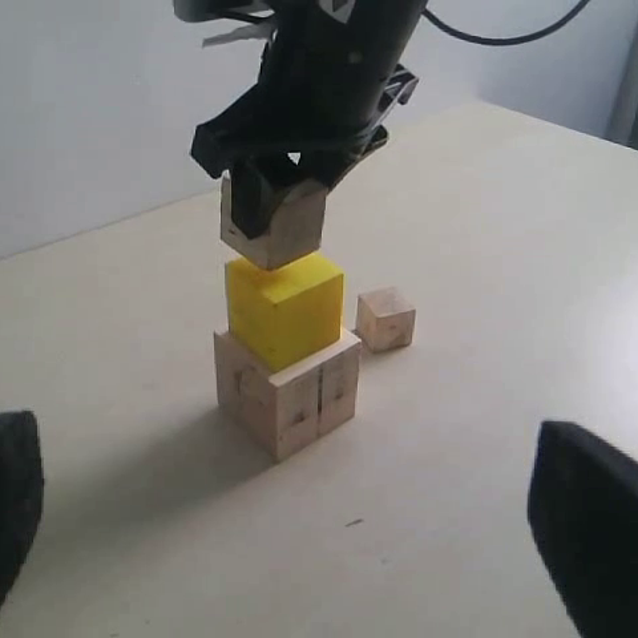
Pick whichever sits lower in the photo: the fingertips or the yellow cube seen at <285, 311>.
the fingertips

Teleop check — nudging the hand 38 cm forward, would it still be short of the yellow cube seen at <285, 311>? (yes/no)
no

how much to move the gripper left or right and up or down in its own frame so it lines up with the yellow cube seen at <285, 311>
left: 0.3 cm, down: 9.1 cm

